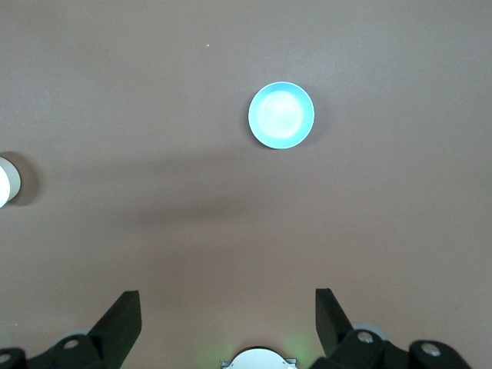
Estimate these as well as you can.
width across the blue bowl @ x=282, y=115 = 12.6 centimeters
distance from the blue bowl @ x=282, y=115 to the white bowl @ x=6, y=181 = 56.0 centimeters
